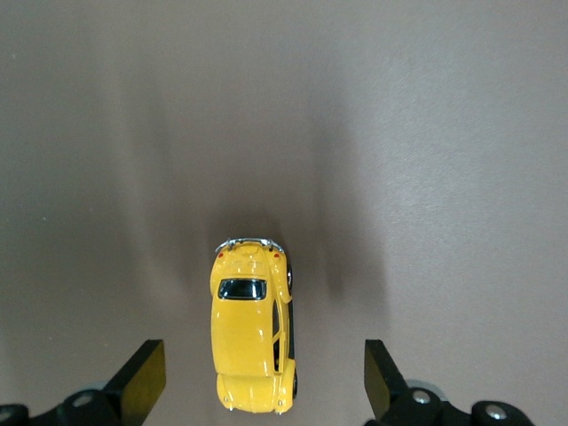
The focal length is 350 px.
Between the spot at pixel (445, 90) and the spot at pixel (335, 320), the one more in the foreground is the spot at pixel (445, 90).
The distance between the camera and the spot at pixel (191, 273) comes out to 0.219 meters.
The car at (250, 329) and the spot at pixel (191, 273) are 0.061 meters apart.
